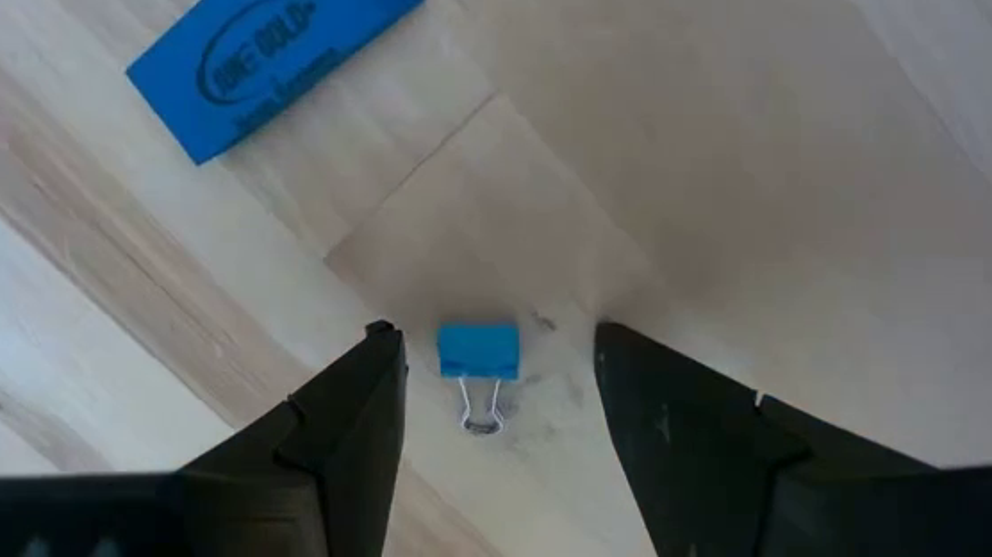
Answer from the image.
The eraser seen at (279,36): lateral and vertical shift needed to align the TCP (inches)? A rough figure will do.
Left by 1 inch / up by 2 inches
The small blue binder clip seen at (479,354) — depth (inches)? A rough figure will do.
Approx. 4 inches
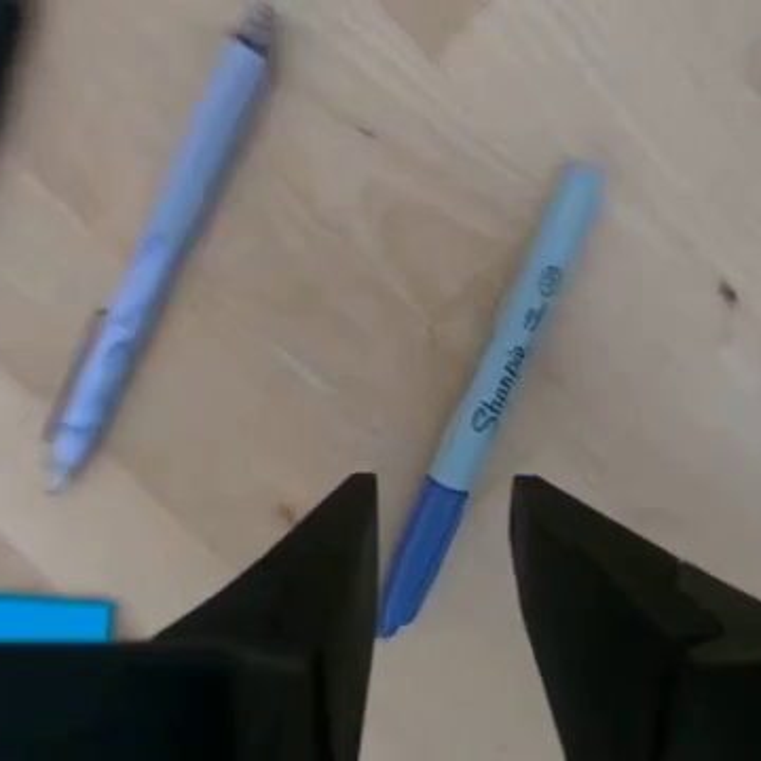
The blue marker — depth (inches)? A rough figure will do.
Approx. 7 inches
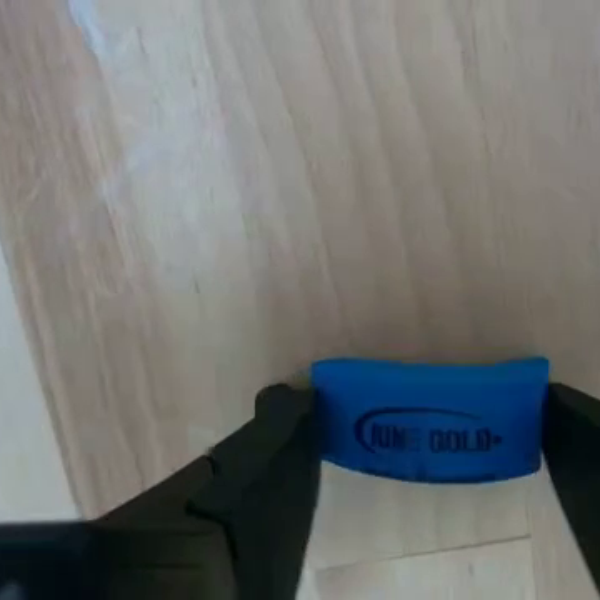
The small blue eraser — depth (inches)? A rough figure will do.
Approx. 4 inches
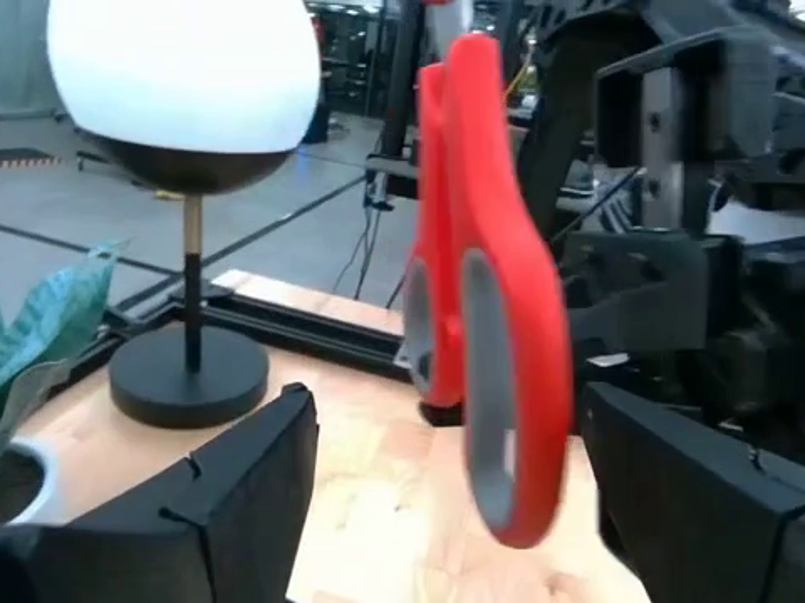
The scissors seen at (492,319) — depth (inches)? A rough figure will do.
Approx. 4 inches
